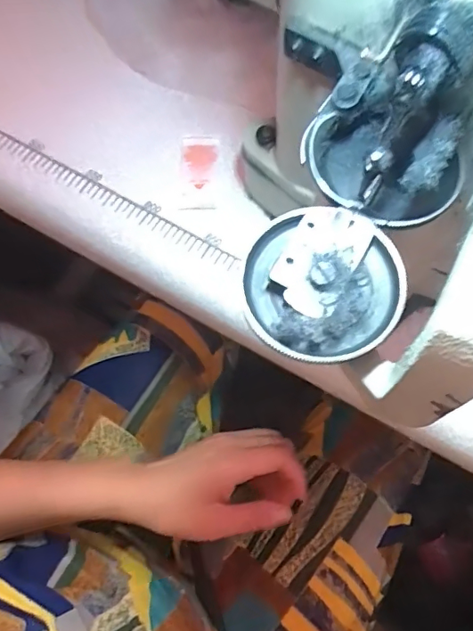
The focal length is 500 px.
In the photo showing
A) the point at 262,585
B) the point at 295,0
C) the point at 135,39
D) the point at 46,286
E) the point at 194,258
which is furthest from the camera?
the point at 46,286

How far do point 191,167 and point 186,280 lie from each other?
0.086 meters

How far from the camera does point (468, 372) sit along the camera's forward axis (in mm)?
119

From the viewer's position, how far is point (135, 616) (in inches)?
14.27

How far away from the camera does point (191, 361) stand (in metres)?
0.504

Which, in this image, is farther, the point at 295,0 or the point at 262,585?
the point at 262,585

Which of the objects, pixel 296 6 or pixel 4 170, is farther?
pixel 4 170

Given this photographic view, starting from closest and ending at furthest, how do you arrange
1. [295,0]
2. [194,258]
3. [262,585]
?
[295,0] < [194,258] < [262,585]

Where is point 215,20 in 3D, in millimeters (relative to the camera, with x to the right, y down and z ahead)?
(-14, -230, 395)

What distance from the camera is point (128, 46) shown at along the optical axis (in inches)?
15.82

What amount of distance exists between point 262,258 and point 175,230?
18.2 centimetres

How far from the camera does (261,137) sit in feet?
1.006

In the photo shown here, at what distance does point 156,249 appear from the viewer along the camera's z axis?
13.67 inches

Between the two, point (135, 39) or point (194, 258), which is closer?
point (194, 258)

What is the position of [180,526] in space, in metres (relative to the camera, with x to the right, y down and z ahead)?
(-0.037, 0.149, 0.360)

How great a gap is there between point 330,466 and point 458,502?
44.5 centimetres

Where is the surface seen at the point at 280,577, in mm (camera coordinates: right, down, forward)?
(39, 220, 418)

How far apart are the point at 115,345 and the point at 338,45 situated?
1.221 feet

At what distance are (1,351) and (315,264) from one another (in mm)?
697

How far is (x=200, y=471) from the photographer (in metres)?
0.365

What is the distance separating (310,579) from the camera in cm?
41.2

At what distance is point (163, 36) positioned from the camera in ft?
1.297

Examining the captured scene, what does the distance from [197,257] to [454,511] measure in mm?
667
